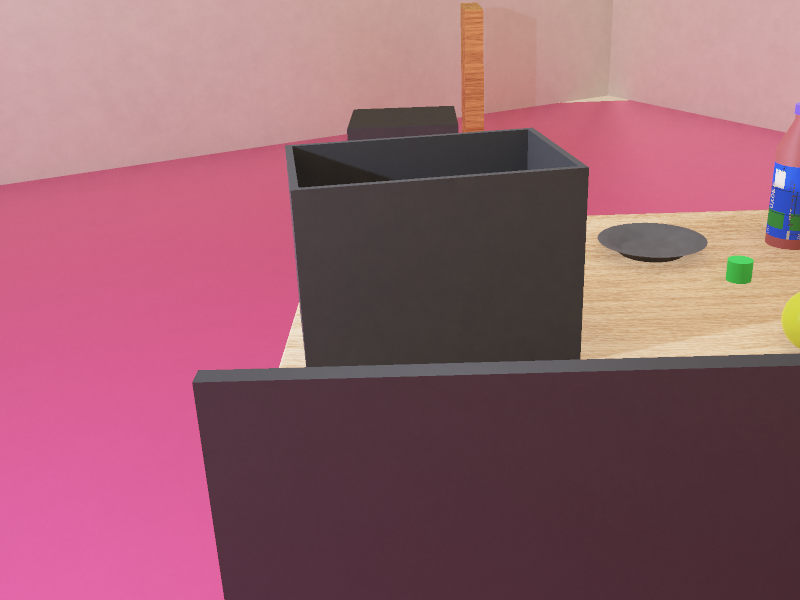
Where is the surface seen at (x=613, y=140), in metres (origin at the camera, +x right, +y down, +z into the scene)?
(1.104, -0.825, 4.548)

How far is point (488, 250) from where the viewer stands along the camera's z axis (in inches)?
35.61

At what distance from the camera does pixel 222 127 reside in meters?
4.60

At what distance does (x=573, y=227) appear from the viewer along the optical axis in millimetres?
909

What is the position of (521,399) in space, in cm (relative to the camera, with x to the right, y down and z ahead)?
(9.2, 7.5, 66.4)

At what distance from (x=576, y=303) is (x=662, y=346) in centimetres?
13.2

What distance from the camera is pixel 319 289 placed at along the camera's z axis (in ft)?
2.93

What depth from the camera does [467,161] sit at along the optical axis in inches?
41.92

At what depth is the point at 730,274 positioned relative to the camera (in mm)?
1162

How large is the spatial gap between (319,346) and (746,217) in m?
0.83

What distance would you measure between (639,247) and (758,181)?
2757 millimetres

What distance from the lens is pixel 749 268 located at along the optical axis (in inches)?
45.35

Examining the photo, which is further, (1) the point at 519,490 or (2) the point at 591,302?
(2) the point at 591,302

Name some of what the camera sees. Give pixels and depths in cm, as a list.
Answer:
- plate [652, 241]: 131.3 cm

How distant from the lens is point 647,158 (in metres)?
4.18

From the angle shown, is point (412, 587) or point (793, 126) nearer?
point (412, 587)

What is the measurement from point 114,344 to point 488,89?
3.39 metres

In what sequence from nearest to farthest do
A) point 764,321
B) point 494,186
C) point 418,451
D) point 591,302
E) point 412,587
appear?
1. point 418,451
2. point 412,587
3. point 494,186
4. point 764,321
5. point 591,302
